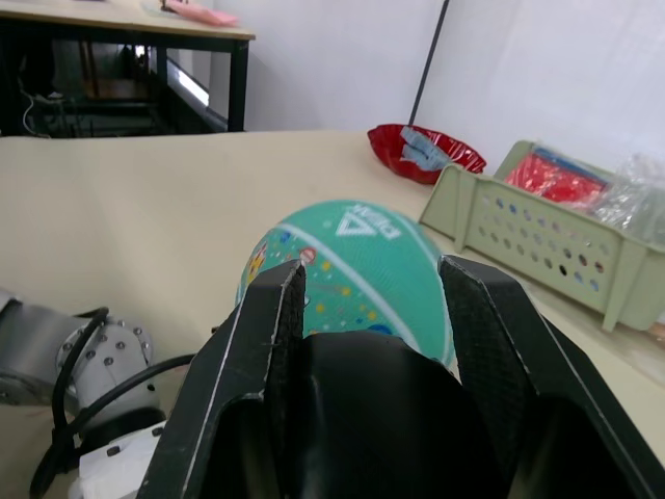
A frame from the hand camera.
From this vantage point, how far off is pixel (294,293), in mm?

84

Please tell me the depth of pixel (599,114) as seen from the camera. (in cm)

74.1

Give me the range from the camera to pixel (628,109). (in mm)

704

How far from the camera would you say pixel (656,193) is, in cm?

51.8

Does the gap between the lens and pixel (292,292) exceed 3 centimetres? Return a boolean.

True

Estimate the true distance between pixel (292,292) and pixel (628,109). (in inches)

33.6

